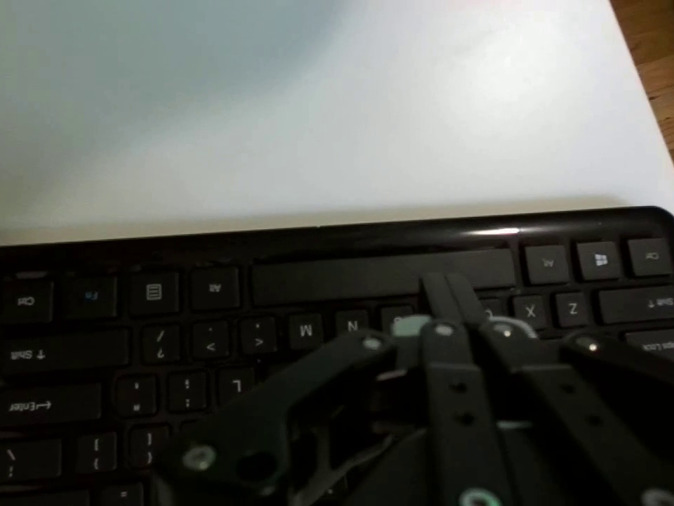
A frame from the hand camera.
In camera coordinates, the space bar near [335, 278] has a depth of 22 centimeters.
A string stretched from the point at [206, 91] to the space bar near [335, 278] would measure 11 centimeters.
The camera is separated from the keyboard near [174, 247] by 22 centimeters.
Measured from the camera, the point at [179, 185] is 23 centimeters away.
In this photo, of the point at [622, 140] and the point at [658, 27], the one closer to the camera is the point at [622, 140].
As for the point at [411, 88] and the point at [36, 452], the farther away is the point at [411, 88].
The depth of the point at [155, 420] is 21 centimeters.
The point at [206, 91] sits 24 centimeters from the camera.
